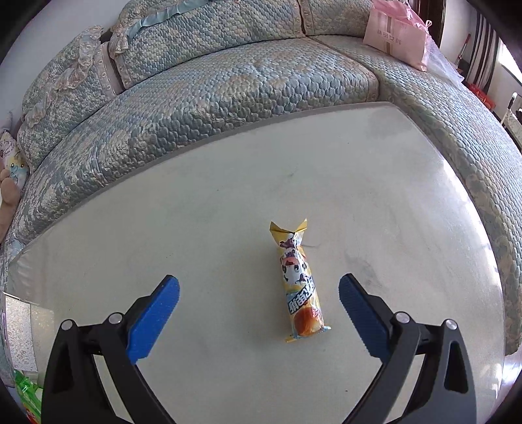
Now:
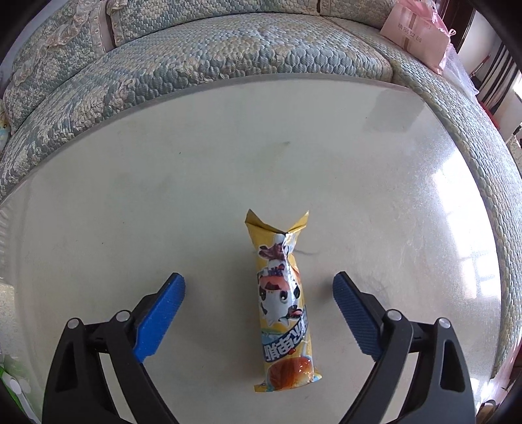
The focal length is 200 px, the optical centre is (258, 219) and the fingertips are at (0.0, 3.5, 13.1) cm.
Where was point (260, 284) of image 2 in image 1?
[282, 264]
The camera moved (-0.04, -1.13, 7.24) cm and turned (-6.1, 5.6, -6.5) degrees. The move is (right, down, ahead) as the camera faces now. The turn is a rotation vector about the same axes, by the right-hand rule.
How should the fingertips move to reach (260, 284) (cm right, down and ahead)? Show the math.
Match in image 1: (282, 264)
Lens distortion: small
With the camera's turn undone = (282, 264) rotated by (6.1, -5.6, 6.5) degrees = (258, 243)
Shift in y = 243 - 284 = -41 px
Pixels from centre = 243 - 219 = 24 px
Depth = (focal length * move down - pixels from centre * move ahead) / shift = (200 * (-1.13) - 24 * 7.24) / (-41) = (-226 - 173.76) / (-41) = -399.76 / (-41) = 9.8 cm
Right of the camera = (x - centre x) * depth / focal length = (260 - 258) * 9.8 / 200 = 0.1 cm
Down from the camera = (y - centre y) * depth / focal length = (284 - 219) * 9.8 / 200 = 3.2 cm
Offset = (right, down, depth) - fingertips = (0.1, 3.2, 9.8) - (0.0, 3.5, 13.1) = (0.1, -0.3, -3.3) cm
Would closing now pinch that exact spot? maybe
